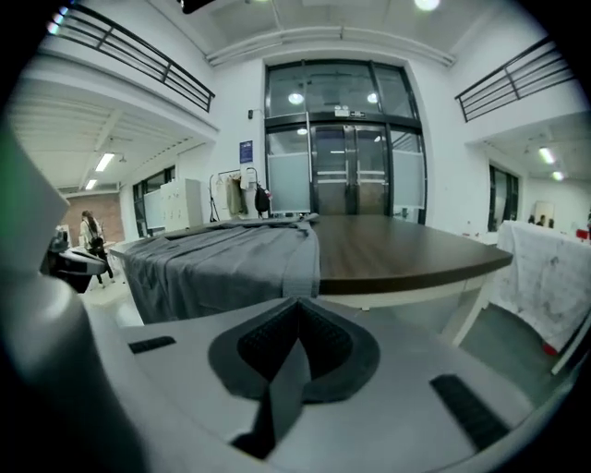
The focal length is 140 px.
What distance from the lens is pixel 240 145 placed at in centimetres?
238.4

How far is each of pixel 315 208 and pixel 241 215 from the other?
1.488 meters

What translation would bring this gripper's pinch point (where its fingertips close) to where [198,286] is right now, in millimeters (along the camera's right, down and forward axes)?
(-146, 32, 73)

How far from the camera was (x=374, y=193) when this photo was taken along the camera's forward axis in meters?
2.521

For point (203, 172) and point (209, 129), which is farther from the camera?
point (203, 172)

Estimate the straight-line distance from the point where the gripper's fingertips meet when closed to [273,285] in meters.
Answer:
0.055

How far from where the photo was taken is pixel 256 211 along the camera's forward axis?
2.619 m

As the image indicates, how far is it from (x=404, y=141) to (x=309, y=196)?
93.77 inches

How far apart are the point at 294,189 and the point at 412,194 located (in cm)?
253.6

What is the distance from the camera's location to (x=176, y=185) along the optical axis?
229.8 cm

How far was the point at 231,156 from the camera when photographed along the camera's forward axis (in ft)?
8.054

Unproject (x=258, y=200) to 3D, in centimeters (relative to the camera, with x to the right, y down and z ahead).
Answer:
(-65.4, -52.9, 224.6)

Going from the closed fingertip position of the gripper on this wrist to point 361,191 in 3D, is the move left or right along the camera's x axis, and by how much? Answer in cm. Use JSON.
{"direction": "right", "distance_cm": 127.2}

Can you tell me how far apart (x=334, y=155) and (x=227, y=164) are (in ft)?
7.046

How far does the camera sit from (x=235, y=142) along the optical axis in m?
2.382

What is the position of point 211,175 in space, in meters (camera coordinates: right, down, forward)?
(-1.854, -1.218, 2.597)

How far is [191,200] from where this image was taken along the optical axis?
8.201ft

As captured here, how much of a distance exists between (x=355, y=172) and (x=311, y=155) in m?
0.924

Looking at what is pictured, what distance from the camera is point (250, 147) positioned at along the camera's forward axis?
2371 millimetres

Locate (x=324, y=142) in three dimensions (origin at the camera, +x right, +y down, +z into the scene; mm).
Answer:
(537, -1755, 2453)

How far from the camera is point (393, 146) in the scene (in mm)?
2266

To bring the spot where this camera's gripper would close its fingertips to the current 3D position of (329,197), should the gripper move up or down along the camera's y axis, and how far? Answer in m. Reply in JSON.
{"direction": "up", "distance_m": 0.738}

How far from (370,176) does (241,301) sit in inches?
117.70
